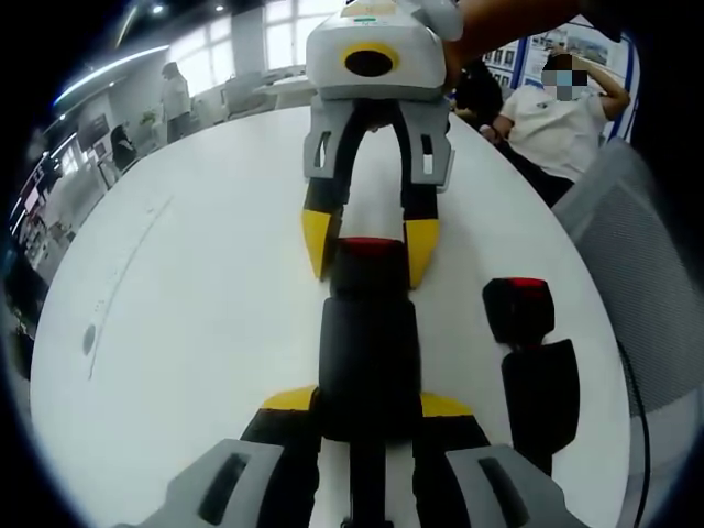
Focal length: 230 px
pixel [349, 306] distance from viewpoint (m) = 0.122
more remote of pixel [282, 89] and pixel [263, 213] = pixel [282, 89]
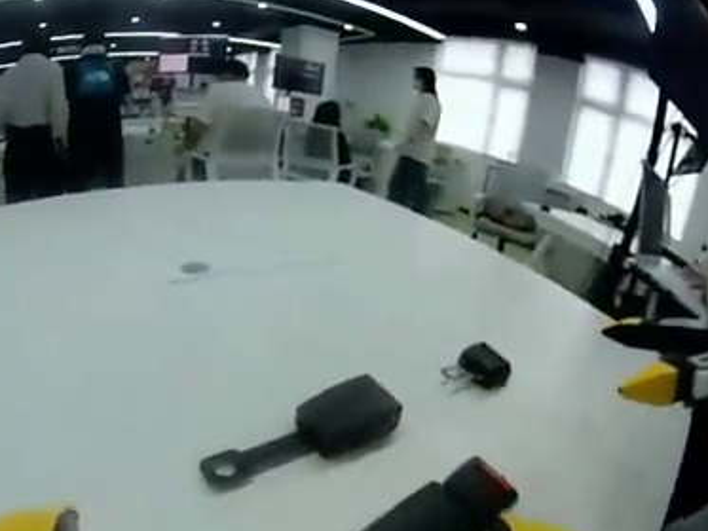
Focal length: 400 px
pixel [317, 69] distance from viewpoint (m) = 4.507
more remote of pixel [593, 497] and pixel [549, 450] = pixel [549, 450]
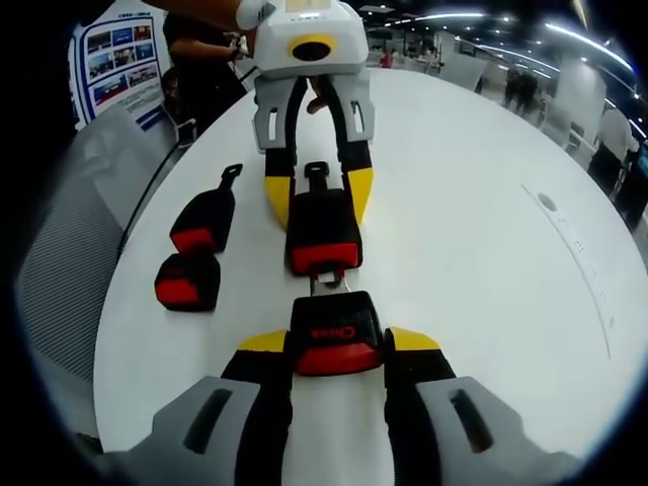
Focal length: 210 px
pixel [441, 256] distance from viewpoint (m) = 0.160
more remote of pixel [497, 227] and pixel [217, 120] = pixel [217, 120]
